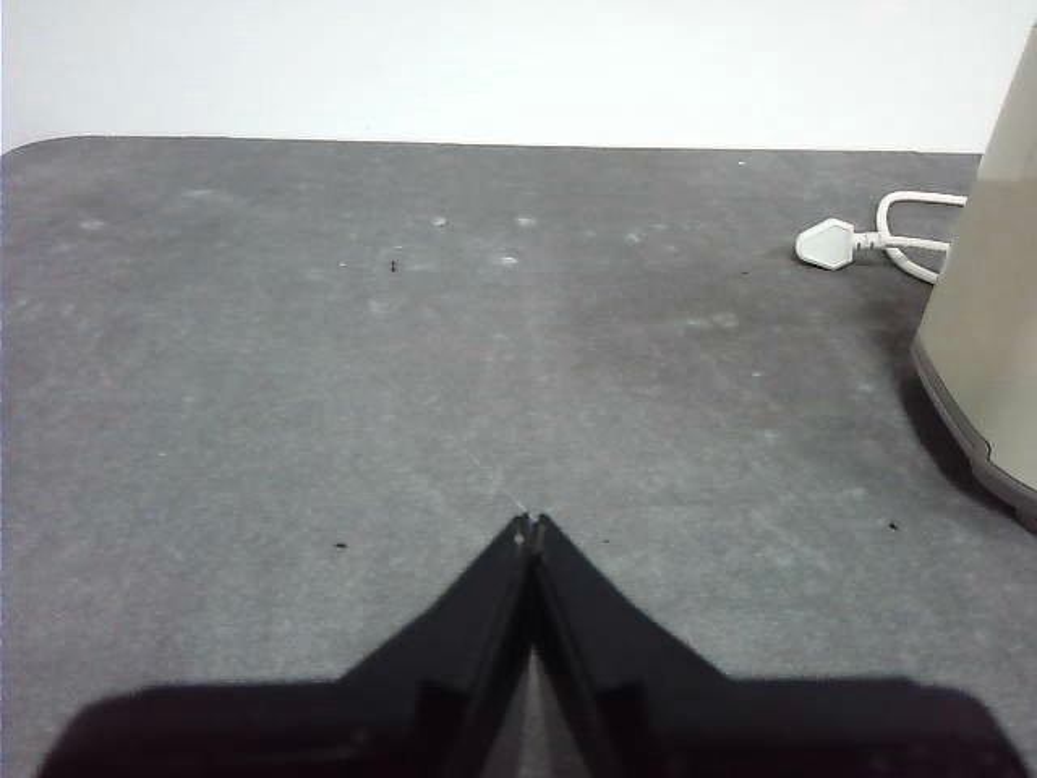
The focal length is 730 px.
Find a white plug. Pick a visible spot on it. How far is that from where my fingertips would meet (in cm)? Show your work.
Where the fingertips would meet: at (536, 566), depth ≈ 12.3 cm
White plug: at (827, 242), depth ≈ 50.4 cm
Ahead = object depth − fingertip depth = 50.4 − 12.3 = 38.1 cm
Right of the fingertips ≈ 20.1 cm
Down from the fingertips ≈ -13.1 cm
Distance = √(ahead² + right² + down²) = √(38.1² + 20.1² + (-13.1)²) = 45.0 cm
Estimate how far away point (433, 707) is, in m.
0.061
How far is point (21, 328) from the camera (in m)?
0.396
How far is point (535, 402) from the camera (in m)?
0.358
